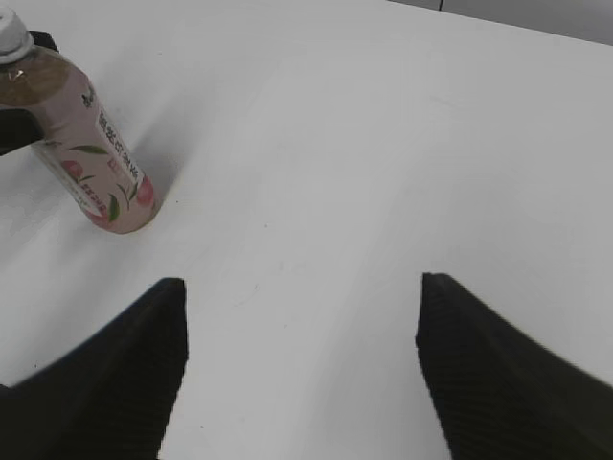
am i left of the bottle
No.

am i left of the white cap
No.

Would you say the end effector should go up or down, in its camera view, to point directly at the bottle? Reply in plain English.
The answer is up.

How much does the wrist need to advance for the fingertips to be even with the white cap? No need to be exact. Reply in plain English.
21 cm or so.

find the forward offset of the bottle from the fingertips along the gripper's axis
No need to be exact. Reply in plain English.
Roughly 22 cm ahead of the tips.

